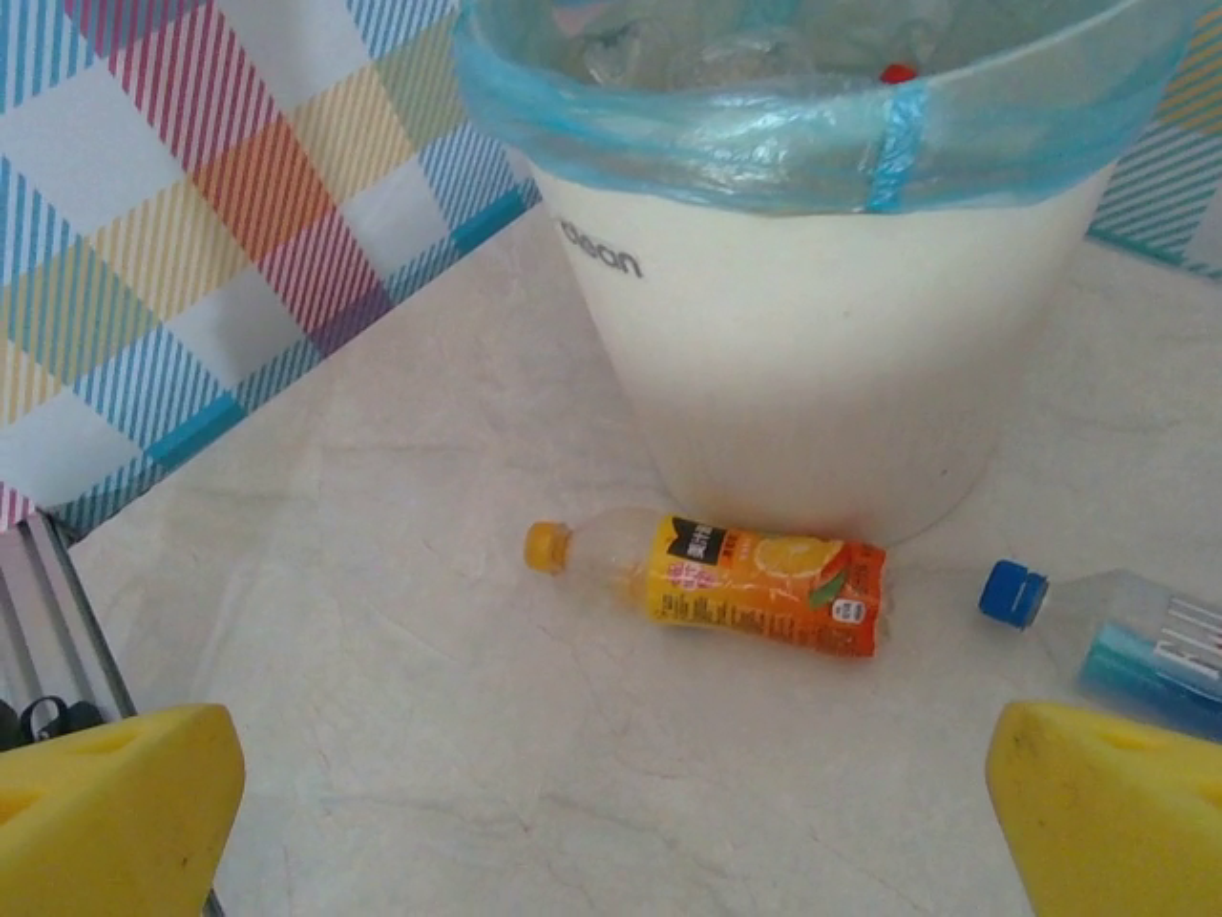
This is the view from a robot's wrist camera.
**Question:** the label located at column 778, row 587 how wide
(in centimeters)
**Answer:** 5.3

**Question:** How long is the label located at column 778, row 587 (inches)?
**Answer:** 4.6

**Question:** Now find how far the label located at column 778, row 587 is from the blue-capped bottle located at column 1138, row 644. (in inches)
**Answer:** 6.3

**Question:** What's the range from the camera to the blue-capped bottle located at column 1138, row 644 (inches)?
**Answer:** 13.1

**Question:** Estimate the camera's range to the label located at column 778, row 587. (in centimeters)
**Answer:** 38.0

